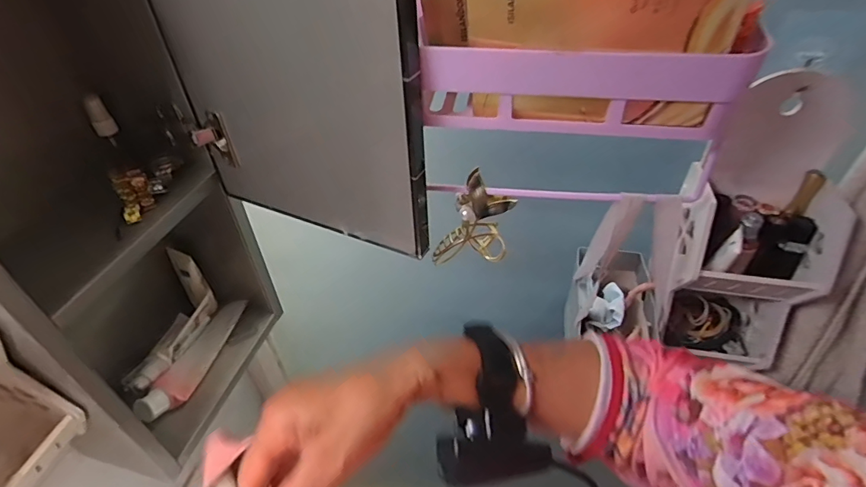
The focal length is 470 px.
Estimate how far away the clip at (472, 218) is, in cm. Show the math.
Edges: (478, 167), (438, 265)
True size ≈ 10.2 cm
Apparent size = sqrt((478 - 438)^2 + (265 - 167)^2) = 106 px
Distance = focal length * true size / apparent size = 470 * 10.2 / 106 = 45.2 cm
